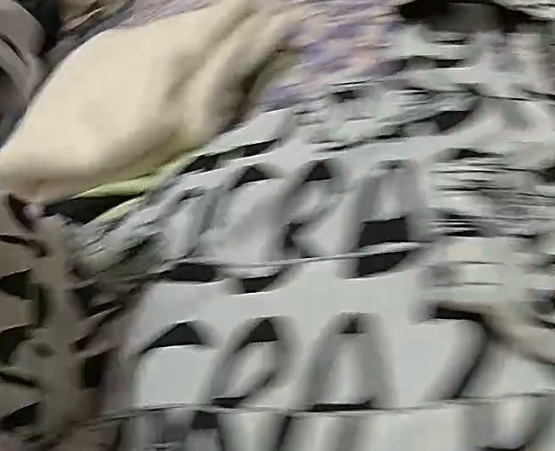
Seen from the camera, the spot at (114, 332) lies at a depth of 305 millimeters.
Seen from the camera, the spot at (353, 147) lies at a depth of 354 millimeters.
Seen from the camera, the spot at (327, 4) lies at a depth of 661 millimeters.
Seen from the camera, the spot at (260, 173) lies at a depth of 359 millimeters.
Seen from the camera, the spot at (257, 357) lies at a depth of 262 millimeters.
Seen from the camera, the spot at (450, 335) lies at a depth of 227 millimeters.
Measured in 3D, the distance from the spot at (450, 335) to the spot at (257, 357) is 99 millimeters.
